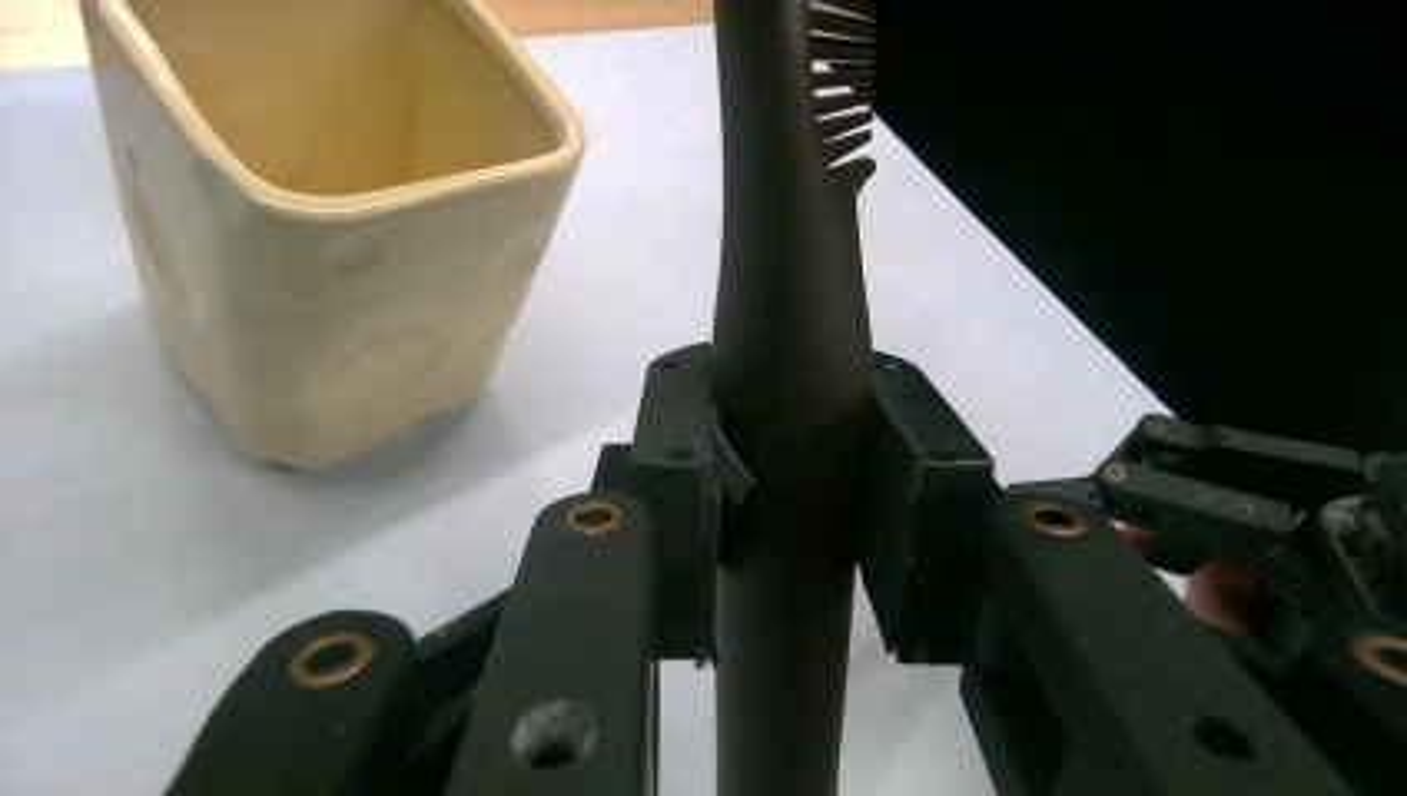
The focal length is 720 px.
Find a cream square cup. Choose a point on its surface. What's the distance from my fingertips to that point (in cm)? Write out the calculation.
Where the fingertips would meet: pixel (767, 411), depth ≈ 11.2 cm
Cream square cup: pixel (343, 134), depth ≈ 21.1 cm
Ahead = object depth − fingertip depth = 21.1 − 11.2 = 9.9 cm
Right of the fingertips ≈ -11.6 cm
Down from the fingertips ≈ -8.0 cm
Distance = √(ahead² + right² + down²) = √(9.9² + (-11.6)² + (-8.0)²) = 17.2 cm
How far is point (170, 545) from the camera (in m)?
0.186
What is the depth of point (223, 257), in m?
0.138
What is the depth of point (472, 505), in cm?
22.8
